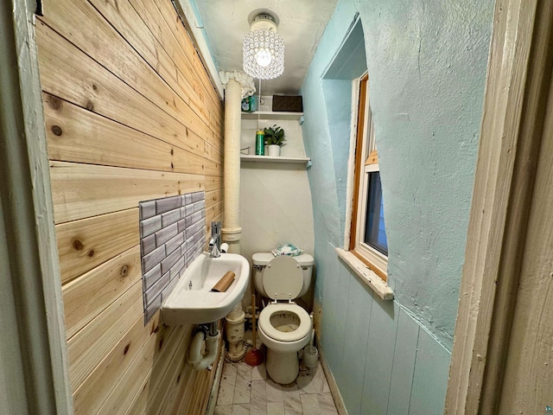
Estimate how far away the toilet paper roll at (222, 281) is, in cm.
100.8
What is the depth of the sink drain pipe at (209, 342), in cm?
104.6
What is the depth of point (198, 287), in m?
0.790
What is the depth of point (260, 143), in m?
1.914
